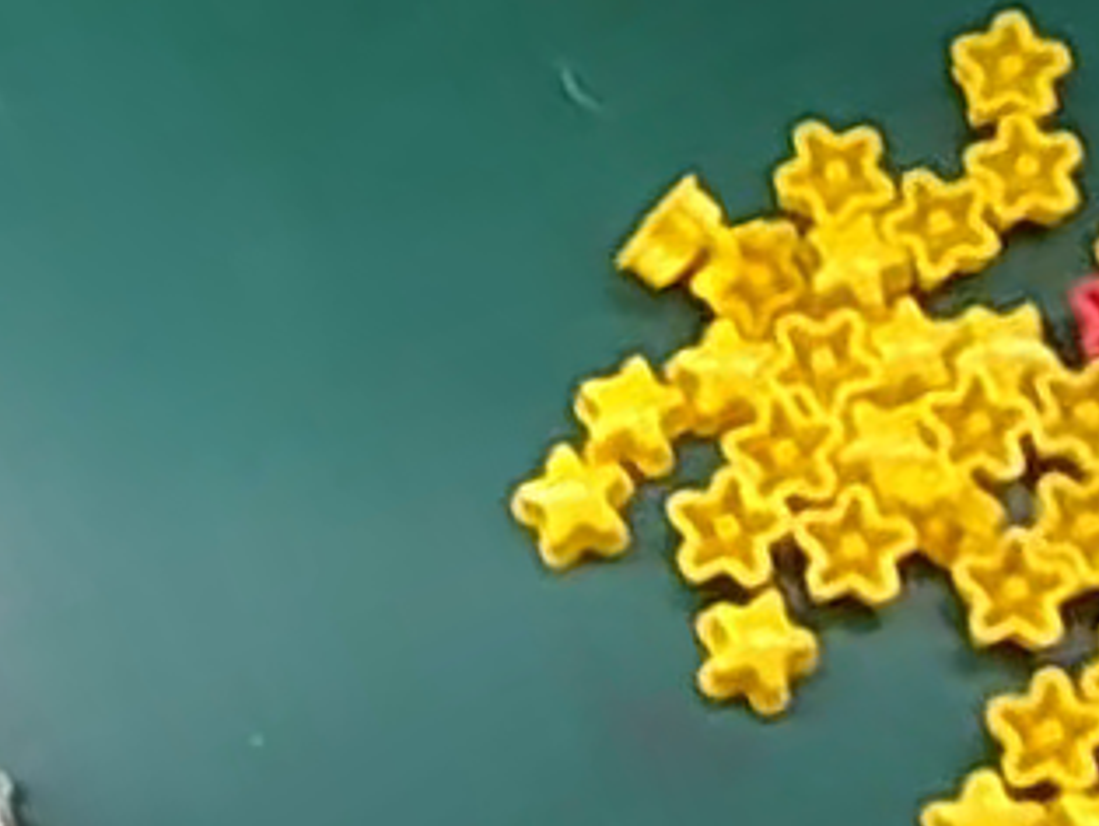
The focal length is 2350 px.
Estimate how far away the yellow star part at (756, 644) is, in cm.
52.3
